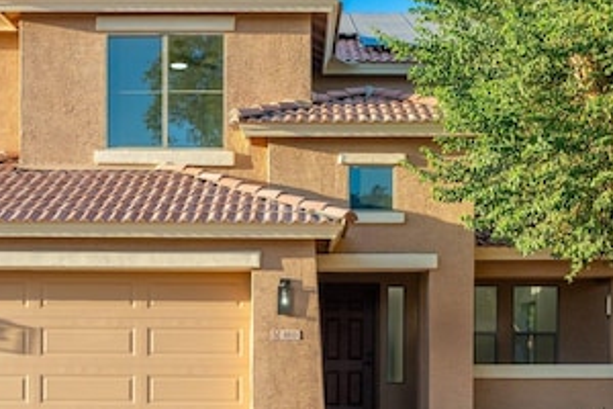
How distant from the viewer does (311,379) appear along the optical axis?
1112cm

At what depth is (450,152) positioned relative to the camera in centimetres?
1271

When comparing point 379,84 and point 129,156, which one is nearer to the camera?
point 129,156

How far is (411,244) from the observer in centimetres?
1265

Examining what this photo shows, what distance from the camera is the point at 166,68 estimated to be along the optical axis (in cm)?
1356

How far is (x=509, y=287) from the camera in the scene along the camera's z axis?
15.4 meters

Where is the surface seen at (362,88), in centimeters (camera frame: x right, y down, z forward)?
(86, -179, 1438)

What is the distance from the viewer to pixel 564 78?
32.3 ft

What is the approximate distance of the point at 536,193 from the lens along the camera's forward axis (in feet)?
32.0

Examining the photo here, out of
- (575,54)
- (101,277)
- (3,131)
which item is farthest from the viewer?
(3,131)

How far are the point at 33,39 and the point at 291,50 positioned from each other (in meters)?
3.84

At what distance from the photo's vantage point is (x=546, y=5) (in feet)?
31.1

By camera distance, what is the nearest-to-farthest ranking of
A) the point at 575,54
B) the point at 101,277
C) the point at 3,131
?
the point at 575,54 → the point at 101,277 → the point at 3,131

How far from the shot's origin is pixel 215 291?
463 inches

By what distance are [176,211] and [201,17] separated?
3688 mm

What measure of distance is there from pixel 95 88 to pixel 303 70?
3.12 metres

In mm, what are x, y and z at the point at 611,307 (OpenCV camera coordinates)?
(4524, 1547, 13932)

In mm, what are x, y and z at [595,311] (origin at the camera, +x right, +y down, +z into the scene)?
(4654, 1747, 15120)

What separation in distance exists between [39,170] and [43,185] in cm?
89

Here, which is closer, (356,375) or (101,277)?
(101,277)

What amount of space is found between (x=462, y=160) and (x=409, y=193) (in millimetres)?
2173

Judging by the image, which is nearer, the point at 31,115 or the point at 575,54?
the point at 575,54

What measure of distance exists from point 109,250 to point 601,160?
5.80 meters
